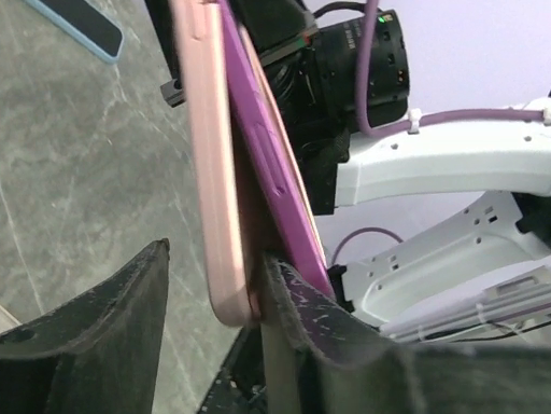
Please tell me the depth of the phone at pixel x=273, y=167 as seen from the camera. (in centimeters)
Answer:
I'd say 13.2 cm.
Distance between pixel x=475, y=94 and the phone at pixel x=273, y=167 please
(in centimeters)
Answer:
Approximately 65.6 cm.
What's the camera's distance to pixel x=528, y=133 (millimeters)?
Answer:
It's 344 mm away.
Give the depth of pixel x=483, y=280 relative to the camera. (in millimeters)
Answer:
Roughly 848 mm.
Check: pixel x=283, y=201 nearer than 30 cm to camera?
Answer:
yep
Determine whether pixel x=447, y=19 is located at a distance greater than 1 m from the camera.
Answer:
nope
